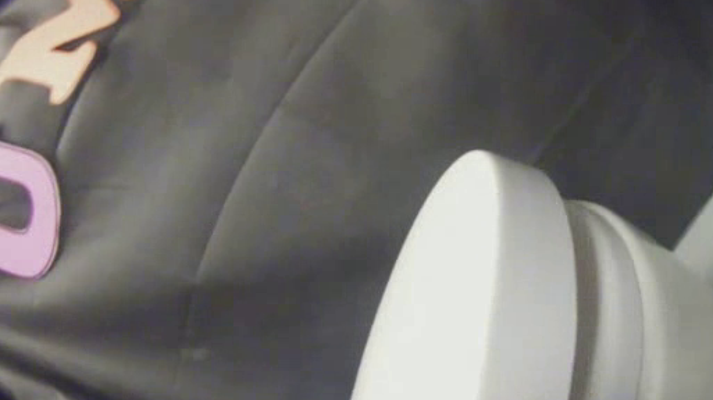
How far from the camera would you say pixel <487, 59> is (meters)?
0.631 m.
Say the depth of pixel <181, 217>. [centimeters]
74.2 cm.
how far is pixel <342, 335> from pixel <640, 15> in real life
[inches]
31.4 in.
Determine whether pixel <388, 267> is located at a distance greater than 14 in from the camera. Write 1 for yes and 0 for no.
1
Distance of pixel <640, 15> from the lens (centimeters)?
59.8 cm.
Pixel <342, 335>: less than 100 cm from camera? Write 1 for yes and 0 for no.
1
